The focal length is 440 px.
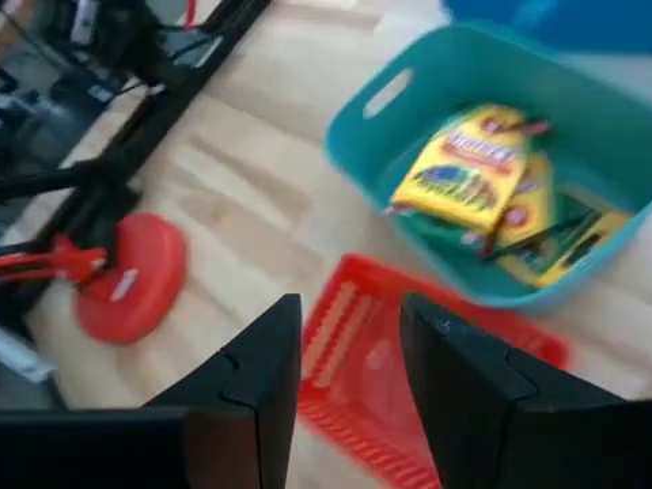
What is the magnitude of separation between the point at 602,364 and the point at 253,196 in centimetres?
33.7

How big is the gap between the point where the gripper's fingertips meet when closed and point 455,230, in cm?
21.4

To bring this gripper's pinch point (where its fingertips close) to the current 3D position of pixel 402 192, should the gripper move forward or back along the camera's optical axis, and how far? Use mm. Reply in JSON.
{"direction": "forward", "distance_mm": 213}

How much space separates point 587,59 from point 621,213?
14.9 cm

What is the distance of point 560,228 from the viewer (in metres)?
0.303

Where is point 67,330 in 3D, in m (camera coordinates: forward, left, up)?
(0.514, 0.304, -0.101)

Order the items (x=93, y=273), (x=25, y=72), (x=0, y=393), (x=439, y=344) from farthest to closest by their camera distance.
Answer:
(x=25, y=72) > (x=0, y=393) > (x=93, y=273) > (x=439, y=344)

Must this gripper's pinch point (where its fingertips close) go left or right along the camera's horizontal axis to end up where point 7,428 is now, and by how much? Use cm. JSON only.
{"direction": "left", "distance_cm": 3.4}

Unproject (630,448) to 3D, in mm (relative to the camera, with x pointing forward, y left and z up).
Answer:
(44, -30, -20)

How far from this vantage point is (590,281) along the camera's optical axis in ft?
0.964

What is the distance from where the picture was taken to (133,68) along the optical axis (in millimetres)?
552

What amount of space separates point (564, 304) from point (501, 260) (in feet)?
0.160

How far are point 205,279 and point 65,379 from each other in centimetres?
20.1

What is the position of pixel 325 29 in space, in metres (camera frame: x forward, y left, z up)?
(0.531, 0.001, 0.258)

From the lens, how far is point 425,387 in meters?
0.097

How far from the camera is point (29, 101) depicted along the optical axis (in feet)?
7.675

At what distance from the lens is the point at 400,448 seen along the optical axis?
30.1cm

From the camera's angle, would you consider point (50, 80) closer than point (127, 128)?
No

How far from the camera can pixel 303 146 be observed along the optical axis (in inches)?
18.31

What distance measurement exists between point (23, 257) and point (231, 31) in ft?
1.260

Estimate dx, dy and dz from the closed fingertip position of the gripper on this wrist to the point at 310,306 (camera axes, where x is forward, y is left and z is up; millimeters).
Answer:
(272, 22, -35)

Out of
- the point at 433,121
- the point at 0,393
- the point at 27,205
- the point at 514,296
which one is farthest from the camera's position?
the point at 27,205

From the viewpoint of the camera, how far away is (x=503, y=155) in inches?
12.41

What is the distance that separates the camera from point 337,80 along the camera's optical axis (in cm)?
48.3

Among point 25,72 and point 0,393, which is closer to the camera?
point 0,393

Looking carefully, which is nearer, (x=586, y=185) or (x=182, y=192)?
(x=586, y=185)

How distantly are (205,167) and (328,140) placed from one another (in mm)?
233
